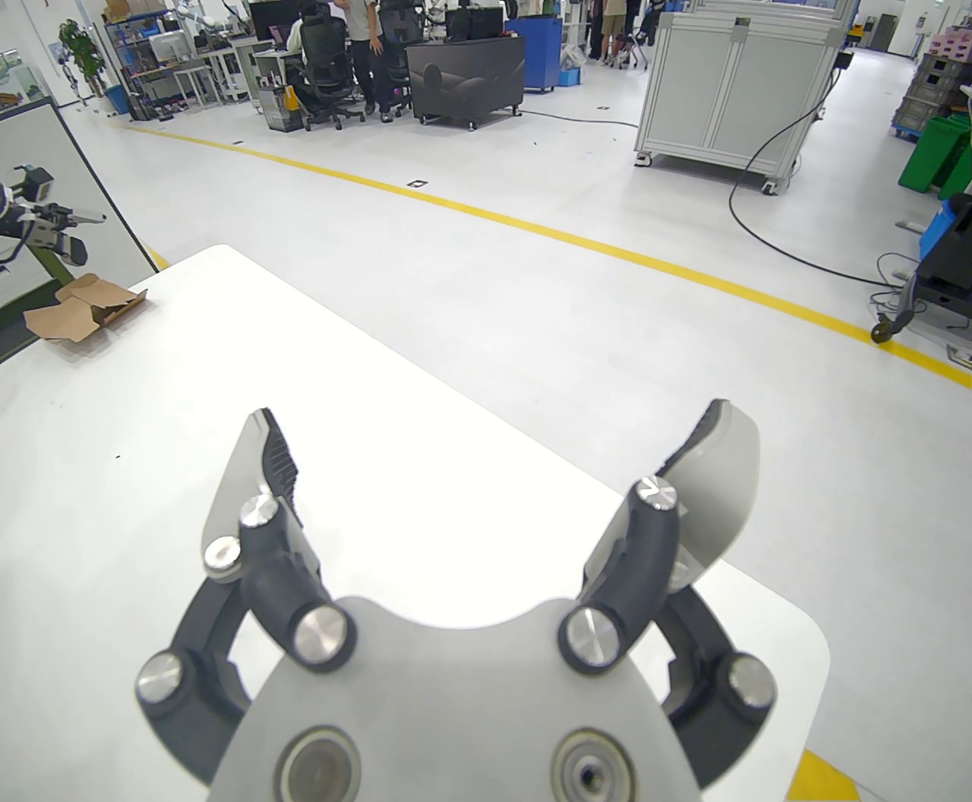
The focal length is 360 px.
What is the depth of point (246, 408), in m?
0.414
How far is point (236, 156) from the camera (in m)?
2.885
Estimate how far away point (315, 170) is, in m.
2.586
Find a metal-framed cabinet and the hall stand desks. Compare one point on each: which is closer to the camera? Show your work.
Metal-framed cabinet: at (727, 83), depth ≈ 166.6 cm
Hall stand desks: at (462, 73), depth ≈ 260.9 cm
Depths: 166.6 < 260.9
Closer: metal-framed cabinet
